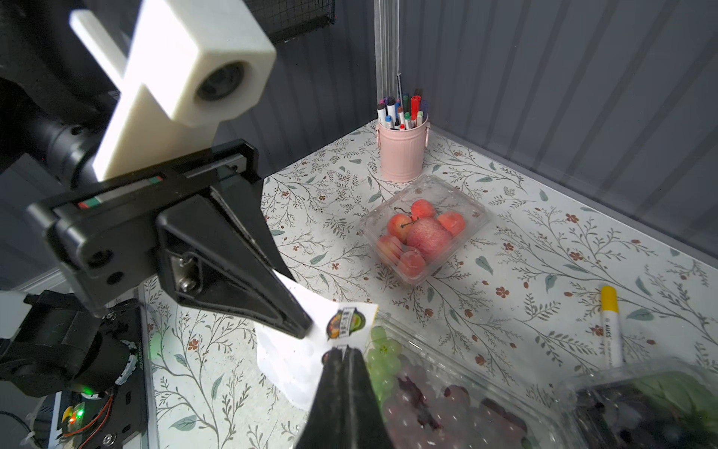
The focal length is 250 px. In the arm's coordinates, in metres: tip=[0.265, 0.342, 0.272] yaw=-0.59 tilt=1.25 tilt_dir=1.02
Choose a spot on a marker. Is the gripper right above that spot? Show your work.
Marker: pixel (609, 300)
Going straight down, the gripper lands at: (349, 364)
Gap right in the picture ≈ 0.314 m
Gap up in the picture ≈ 0.137 m
Picture right, in the arm's axes = (cos(yaw), sin(yaw)) = (cos(-0.59), sin(-0.59)) = (0.831, -0.556)
Picture up, in the arm's axes = (-sin(yaw), cos(yaw)) = (0.556, 0.831)
Move = gap right × picture right + gap up × picture up = 0.314 × (0.831, -0.556) + 0.137 × (0.556, 0.831) = (0.337, -0.061) m
Target = tip + move = (0.265, 0.342) + (0.337, -0.061) = (0.602, 0.281) m
Distance to move = √(0.337² + (-0.061)²) = 0.342 m
Lined up (within 0.02 m)? 0.342 ≥ 0.02, so no
